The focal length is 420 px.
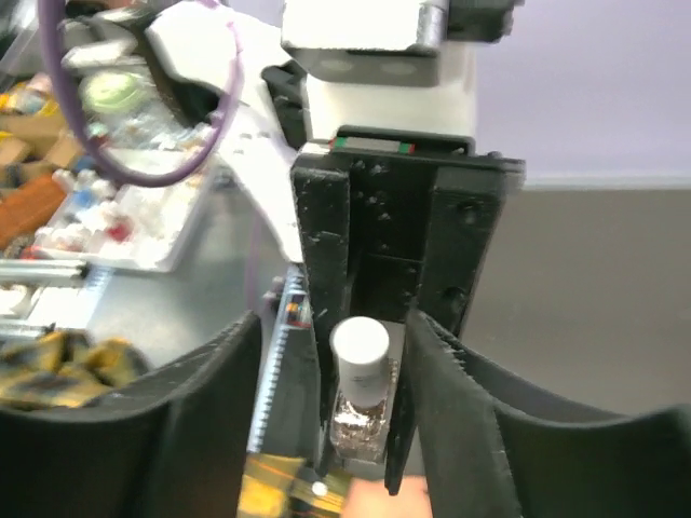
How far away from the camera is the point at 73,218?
2.538 feet

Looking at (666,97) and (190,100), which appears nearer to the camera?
(190,100)

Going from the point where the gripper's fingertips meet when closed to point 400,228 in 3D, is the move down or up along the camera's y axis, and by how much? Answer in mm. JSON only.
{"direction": "up", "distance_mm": 33}

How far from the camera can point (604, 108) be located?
25.74 inches

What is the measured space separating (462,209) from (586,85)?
64.3cm

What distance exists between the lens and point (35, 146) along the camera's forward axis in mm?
2161

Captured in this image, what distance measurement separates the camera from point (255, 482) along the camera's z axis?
45.9 cm

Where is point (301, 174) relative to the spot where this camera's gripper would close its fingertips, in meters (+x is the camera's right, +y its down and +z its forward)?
(-0.011, -0.049, -0.009)

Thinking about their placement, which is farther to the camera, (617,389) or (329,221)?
(617,389)

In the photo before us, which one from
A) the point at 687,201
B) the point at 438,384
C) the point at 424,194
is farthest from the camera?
the point at 687,201

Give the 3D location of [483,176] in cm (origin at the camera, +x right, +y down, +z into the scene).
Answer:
(4.3, -2.7, 13.3)

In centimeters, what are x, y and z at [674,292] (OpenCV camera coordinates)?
(45.2, 4.2, 57.5)

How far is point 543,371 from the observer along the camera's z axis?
1.786ft

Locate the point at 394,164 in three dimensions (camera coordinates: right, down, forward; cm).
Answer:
(1.6, -3.3, 14.2)

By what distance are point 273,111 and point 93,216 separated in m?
0.622

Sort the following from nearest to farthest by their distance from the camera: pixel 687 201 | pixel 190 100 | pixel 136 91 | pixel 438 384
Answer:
pixel 438 384 → pixel 190 100 → pixel 687 201 → pixel 136 91

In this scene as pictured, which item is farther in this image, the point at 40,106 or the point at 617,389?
the point at 40,106

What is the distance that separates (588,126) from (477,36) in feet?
2.271

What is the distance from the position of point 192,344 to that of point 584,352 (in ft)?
1.822

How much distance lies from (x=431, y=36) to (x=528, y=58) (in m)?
0.613

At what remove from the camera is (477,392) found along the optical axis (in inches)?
3.16

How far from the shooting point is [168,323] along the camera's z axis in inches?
26.58

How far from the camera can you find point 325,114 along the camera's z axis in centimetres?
15.5

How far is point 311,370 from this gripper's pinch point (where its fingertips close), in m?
0.464

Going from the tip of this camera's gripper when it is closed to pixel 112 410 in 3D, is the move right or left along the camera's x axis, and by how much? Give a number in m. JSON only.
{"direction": "left", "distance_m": 0.034}

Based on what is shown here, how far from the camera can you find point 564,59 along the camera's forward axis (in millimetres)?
603

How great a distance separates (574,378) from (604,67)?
0.442 metres
